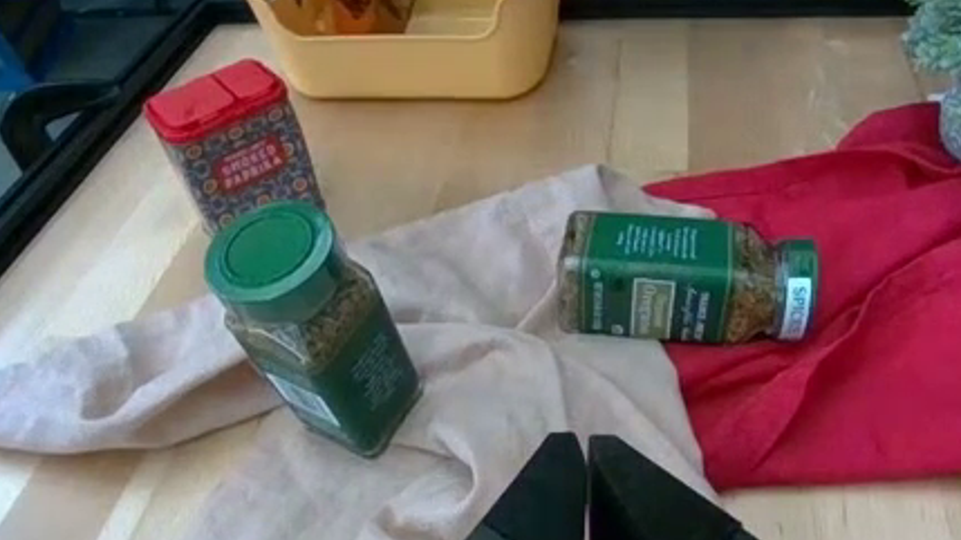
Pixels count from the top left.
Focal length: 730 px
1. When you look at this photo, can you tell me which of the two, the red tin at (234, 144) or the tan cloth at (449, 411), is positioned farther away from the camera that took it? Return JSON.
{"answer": "red tin"}
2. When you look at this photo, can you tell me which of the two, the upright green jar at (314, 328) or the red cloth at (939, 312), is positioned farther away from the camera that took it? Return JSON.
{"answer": "red cloth"}
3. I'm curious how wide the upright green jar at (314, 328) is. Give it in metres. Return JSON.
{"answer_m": 0.054}
